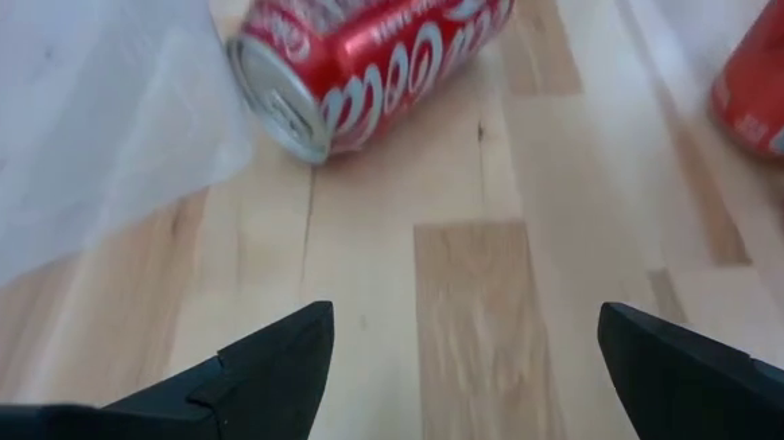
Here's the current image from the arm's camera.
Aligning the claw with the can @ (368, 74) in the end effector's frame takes 31 mm left and 60 mm up.
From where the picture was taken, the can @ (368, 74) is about 159 mm away.
